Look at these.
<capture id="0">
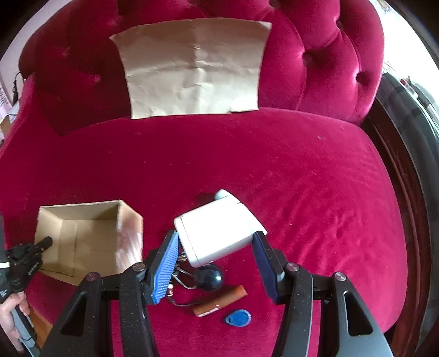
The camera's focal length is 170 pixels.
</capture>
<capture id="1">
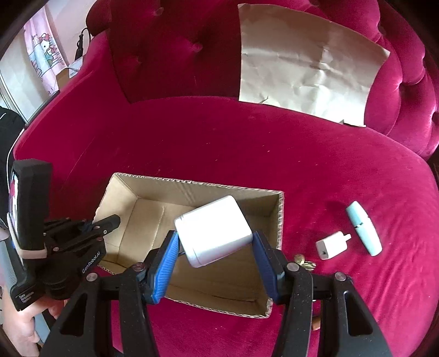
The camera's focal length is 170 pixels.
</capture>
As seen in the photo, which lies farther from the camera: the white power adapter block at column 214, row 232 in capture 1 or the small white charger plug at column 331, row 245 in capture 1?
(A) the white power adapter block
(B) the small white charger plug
B

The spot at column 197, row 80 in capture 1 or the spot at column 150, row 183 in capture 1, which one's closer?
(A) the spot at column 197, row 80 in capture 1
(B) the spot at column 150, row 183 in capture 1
B

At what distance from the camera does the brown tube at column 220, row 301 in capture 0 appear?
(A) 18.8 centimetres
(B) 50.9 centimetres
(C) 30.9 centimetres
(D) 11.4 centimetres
A

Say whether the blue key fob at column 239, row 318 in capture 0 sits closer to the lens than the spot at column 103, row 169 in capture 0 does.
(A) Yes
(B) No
A

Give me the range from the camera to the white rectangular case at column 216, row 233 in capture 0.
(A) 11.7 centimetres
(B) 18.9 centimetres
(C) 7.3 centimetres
A

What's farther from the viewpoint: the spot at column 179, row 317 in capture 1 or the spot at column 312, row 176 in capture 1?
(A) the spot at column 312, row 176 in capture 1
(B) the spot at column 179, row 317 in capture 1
A

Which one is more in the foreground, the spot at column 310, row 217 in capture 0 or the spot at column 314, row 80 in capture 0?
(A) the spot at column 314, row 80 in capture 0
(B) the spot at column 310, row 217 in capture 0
B

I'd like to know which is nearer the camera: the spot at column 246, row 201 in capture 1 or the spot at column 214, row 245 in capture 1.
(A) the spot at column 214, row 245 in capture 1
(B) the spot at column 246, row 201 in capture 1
A

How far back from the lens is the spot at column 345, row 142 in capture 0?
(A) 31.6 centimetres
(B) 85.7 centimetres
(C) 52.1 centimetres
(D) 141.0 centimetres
A

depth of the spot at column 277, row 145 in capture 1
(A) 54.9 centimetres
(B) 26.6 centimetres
B

